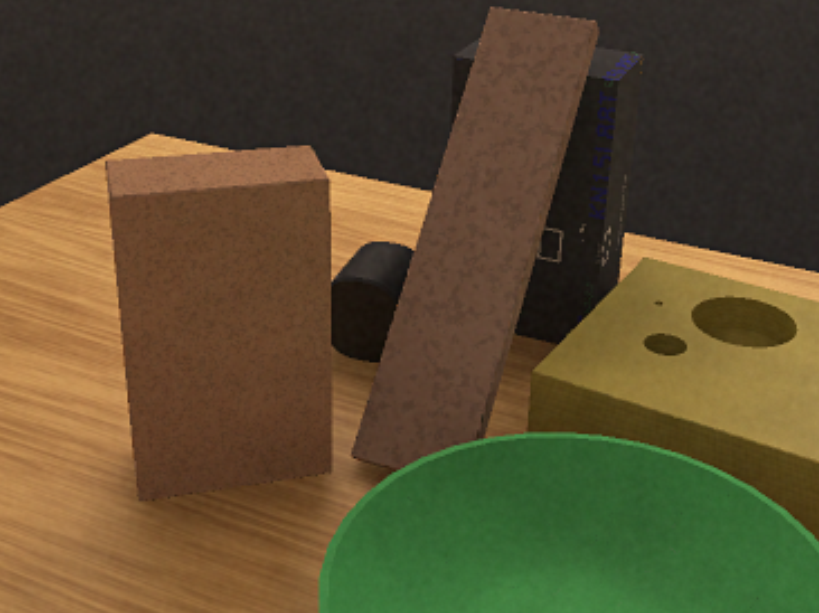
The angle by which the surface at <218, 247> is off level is 90°.
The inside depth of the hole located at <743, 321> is 0.016 metres.
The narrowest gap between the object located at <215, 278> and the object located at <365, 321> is 0.057 metres.
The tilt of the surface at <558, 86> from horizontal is 47°.
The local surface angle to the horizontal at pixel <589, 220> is 90°.
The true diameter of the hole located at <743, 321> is 0.047 metres.
